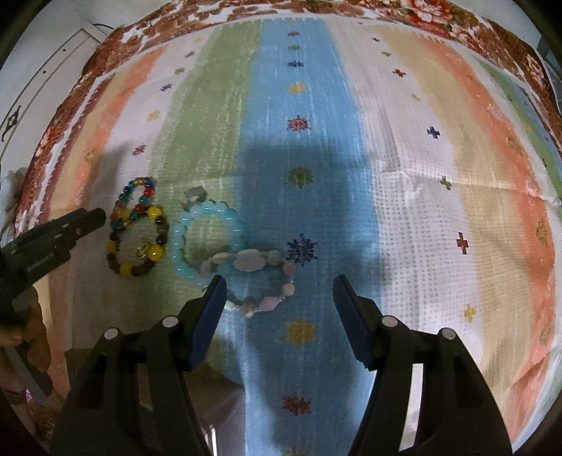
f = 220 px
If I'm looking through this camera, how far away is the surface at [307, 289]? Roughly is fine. 15cm
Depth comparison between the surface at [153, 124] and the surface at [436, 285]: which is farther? The surface at [153, 124]
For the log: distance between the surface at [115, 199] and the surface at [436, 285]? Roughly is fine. 33cm
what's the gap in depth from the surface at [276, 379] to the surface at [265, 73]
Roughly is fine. 9cm
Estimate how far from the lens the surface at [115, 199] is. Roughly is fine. 20cm
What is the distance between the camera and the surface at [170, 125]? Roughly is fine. 22cm
